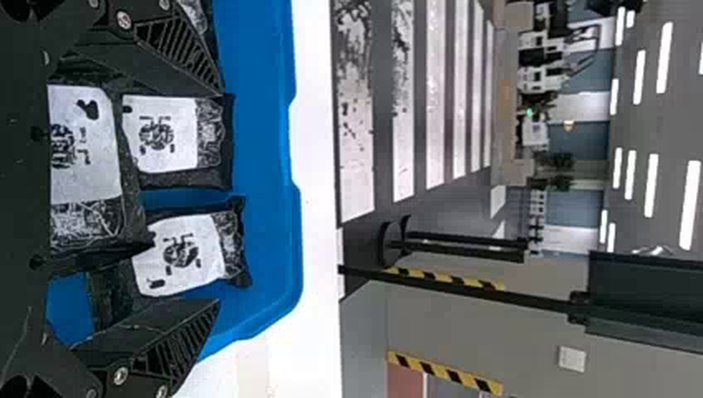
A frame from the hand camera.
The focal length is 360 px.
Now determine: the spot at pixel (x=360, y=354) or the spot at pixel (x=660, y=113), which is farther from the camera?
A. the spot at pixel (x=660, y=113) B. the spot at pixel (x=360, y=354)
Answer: A. the spot at pixel (x=660, y=113)
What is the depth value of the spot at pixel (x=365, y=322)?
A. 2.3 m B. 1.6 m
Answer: A. 2.3 m
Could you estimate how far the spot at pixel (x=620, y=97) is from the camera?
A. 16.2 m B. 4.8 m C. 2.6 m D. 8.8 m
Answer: D. 8.8 m
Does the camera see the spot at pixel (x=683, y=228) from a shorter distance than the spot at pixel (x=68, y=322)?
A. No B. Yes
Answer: A. No
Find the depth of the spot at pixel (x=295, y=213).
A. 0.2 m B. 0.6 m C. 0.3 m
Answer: C. 0.3 m
